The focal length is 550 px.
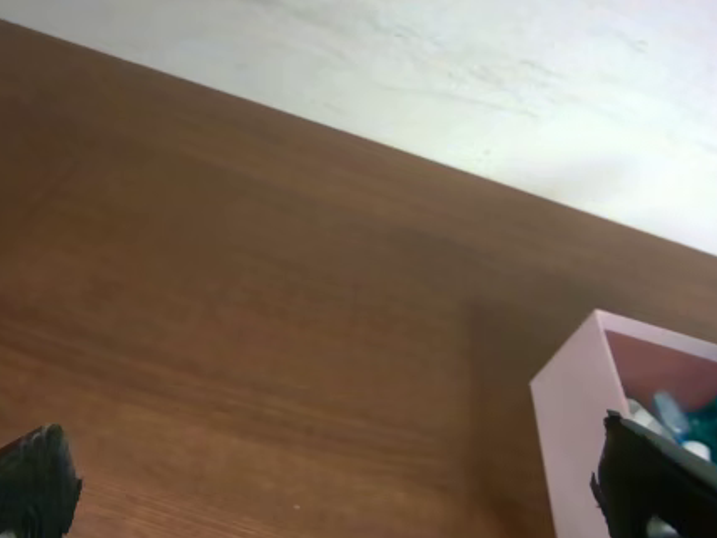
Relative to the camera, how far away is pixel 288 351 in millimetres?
399

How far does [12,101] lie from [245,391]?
1.280 ft

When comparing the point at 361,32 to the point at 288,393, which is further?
the point at 361,32

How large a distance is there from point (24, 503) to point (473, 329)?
0.422 m

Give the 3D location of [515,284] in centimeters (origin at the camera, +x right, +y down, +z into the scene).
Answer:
(15.3, 1.5, 54.0)

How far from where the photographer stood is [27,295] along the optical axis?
367 mm

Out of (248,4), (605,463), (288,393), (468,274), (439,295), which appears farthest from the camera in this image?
(248,4)

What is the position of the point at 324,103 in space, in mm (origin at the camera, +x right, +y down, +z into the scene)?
(-41, -197, 640)

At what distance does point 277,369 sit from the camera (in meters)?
0.385

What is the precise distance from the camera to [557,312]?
526 millimetres

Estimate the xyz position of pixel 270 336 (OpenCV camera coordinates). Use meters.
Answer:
(-0.066, 0.050, 0.404)

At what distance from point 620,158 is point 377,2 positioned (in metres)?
0.331

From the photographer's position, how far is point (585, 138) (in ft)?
2.061

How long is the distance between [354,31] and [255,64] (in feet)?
0.400

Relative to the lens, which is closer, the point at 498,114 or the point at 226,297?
the point at 226,297

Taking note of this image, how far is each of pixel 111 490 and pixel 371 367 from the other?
0.192 metres

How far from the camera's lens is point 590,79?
1.917 feet

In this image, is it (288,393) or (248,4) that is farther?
(248,4)

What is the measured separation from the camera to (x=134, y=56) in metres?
0.630

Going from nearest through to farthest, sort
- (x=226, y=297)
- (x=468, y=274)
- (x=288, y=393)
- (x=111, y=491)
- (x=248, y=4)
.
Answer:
(x=111, y=491), (x=288, y=393), (x=226, y=297), (x=468, y=274), (x=248, y=4)

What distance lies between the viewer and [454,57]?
1.926 ft

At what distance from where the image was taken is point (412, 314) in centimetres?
46.6

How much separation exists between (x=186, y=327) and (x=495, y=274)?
0.991 feet
